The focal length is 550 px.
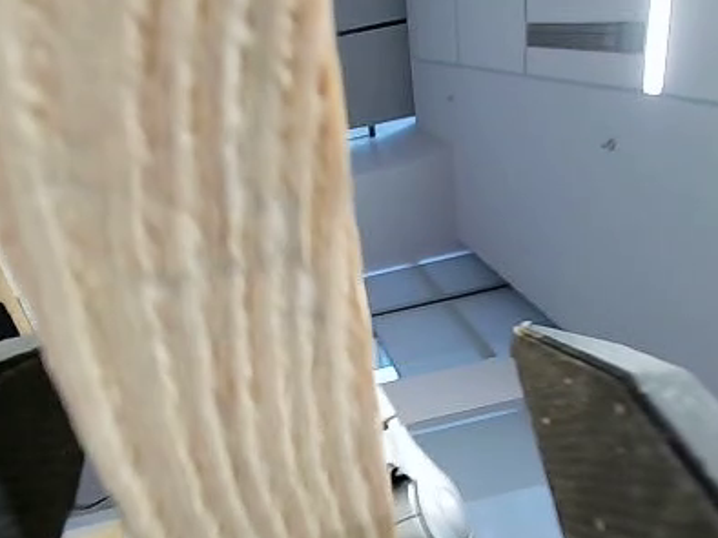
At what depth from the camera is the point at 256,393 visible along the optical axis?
0.225ft

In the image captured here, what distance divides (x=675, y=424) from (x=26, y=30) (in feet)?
0.279

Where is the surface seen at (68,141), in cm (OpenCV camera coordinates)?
(-3.2, -1.4, 6.0)

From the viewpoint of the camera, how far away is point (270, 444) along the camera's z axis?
2.77 inches

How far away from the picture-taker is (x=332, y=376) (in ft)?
0.237

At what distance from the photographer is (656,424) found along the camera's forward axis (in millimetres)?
67

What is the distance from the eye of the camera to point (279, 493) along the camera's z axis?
0.072 metres

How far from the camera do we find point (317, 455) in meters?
0.073

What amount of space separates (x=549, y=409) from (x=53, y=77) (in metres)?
0.084

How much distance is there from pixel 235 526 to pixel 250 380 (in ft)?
0.067

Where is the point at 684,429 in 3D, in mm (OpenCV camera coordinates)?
(38, 19, 66)

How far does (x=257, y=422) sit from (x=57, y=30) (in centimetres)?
5.0

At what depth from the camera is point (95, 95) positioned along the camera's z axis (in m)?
0.060

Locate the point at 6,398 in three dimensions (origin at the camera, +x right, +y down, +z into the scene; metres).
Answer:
(-0.043, 0.016, 0.064)

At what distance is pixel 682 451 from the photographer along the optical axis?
0.064 m

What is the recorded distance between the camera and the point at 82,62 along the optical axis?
0.060 meters
